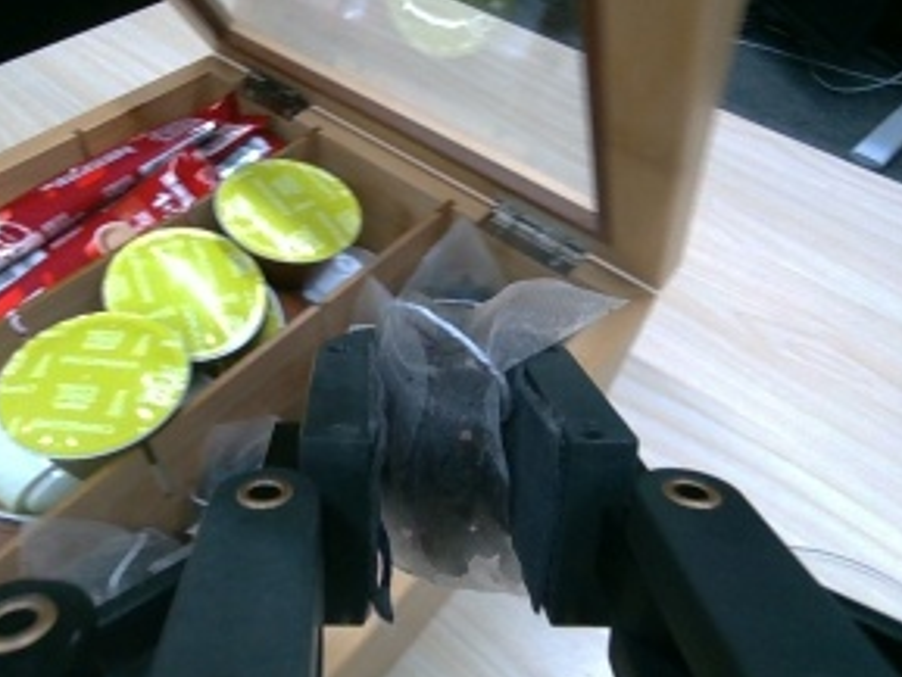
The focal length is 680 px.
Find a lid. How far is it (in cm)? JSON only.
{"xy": [88, 385], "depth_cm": 18.8}
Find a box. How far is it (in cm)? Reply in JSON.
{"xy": [447, 116], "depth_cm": 23.3}
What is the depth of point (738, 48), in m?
1.800
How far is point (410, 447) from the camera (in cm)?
8.7
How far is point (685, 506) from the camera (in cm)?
6.5
